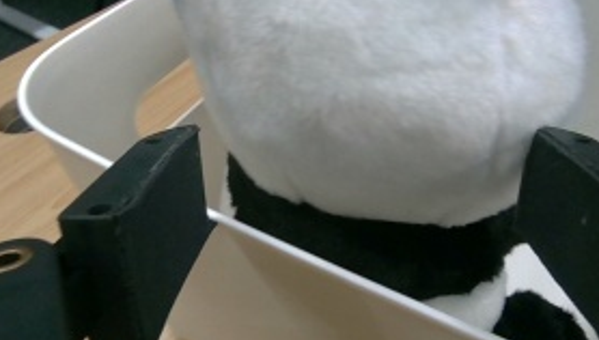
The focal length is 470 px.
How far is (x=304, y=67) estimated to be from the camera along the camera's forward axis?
102 mm

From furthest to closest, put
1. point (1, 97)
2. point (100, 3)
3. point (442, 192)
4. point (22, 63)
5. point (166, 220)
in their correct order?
point (100, 3)
point (22, 63)
point (1, 97)
point (442, 192)
point (166, 220)

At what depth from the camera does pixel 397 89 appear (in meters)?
0.098

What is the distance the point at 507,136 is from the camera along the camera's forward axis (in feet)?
0.328

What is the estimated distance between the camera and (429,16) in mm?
100

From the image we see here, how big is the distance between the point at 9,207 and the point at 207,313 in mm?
208

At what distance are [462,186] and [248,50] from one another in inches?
2.28

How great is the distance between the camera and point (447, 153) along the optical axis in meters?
0.101

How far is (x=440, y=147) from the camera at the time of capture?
3.97 inches

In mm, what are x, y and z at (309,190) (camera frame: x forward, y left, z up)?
(116, -3, -5)

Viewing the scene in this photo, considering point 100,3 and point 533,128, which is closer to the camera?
point 533,128

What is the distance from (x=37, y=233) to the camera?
29.6cm

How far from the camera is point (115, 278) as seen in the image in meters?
0.074

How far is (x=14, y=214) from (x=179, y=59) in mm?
177

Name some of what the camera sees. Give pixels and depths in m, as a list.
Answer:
- panda toy [365, 52]: 0.099 m

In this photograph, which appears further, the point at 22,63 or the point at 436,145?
the point at 22,63

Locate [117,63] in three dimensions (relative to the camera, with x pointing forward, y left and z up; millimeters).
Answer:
(185, 69, 41)
